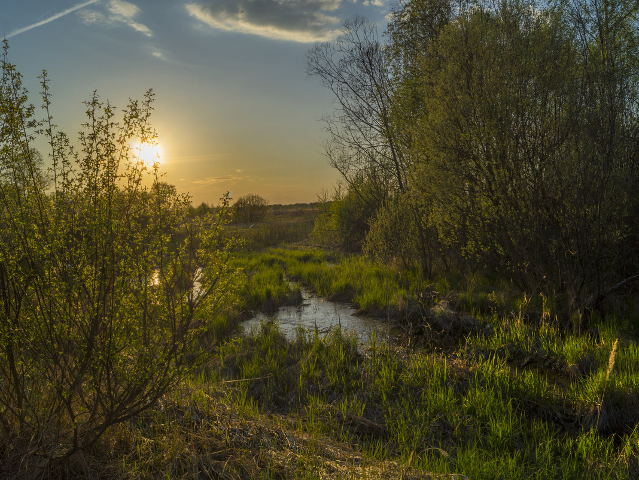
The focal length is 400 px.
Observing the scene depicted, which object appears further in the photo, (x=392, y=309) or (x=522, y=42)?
(x=392, y=309)

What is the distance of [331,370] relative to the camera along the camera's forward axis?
5.24 meters

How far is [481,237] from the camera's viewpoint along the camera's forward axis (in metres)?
7.66

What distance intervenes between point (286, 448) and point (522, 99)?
614cm

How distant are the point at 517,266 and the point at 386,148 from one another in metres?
5.37

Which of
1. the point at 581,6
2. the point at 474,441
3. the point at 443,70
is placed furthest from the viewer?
the point at 443,70

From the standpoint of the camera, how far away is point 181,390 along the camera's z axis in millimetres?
3977

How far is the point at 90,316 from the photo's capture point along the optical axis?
297 centimetres

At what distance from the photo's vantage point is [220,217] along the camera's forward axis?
3.33m

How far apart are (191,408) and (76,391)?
3.12 feet

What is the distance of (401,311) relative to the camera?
7.44 metres

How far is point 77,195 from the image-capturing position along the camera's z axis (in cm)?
320

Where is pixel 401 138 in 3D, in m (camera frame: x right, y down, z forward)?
(2.08, -2.55, 10.05)

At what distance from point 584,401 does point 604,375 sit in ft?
1.29

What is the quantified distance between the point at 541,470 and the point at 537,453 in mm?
278

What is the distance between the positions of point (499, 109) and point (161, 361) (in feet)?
19.9

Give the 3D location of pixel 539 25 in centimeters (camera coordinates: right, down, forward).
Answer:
(375, -365, 676)

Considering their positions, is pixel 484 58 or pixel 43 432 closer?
pixel 43 432

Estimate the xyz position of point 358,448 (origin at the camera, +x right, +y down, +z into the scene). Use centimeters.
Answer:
(34, 181, 347)

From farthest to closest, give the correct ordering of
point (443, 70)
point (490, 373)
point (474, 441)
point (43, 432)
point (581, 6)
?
point (443, 70) > point (581, 6) > point (490, 373) > point (474, 441) > point (43, 432)

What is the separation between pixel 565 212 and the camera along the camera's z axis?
19.7 feet

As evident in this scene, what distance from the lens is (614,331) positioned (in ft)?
18.8

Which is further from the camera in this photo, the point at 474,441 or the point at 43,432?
the point at 474,441
